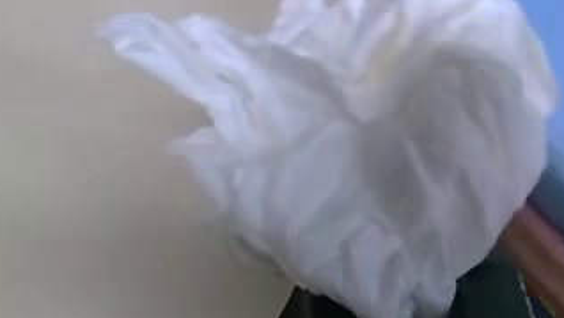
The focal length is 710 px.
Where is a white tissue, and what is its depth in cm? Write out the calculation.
Position in the image: (369, 157)
Edges: (228, 231), (537, 38)
Size in pixels = √((537 - 228)² + (231 - 38)²) = 364 px
Actual size ≈ 4.1 cm
Distance = focal length · actual size / size in pixels = 710 · 4.1 / 364 = 8.0 cm
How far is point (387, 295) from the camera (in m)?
0.068
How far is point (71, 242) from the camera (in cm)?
12.4
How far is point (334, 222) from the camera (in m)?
0.071
